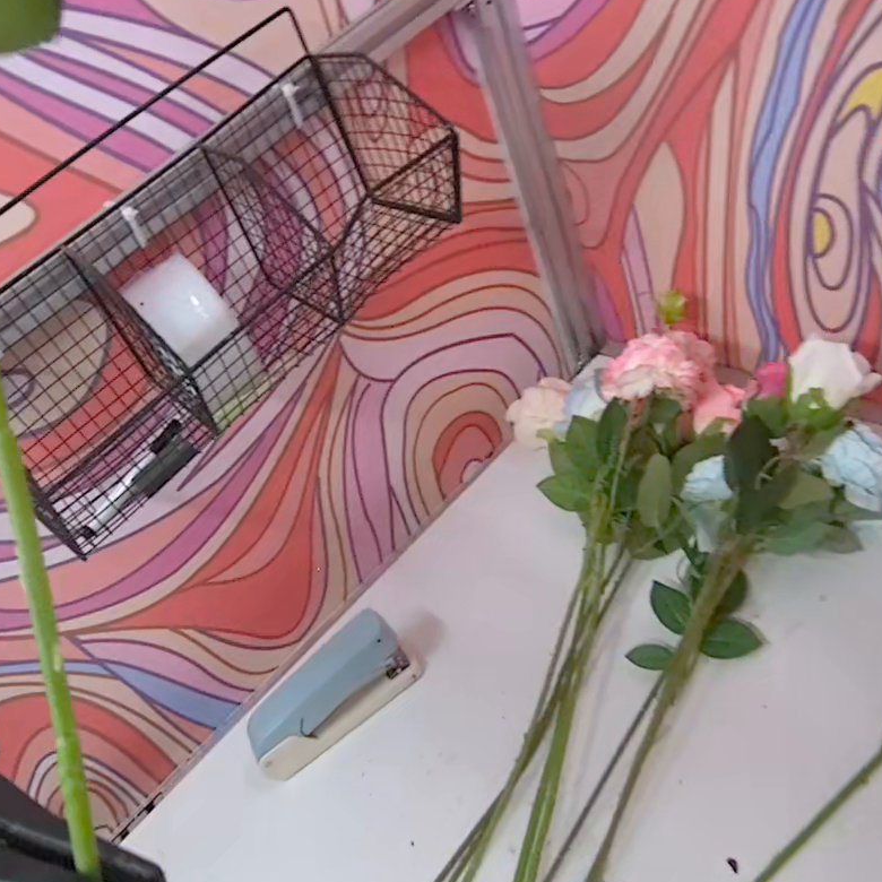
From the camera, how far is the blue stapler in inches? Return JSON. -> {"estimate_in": 24.0}
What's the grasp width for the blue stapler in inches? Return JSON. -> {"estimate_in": 2.7}
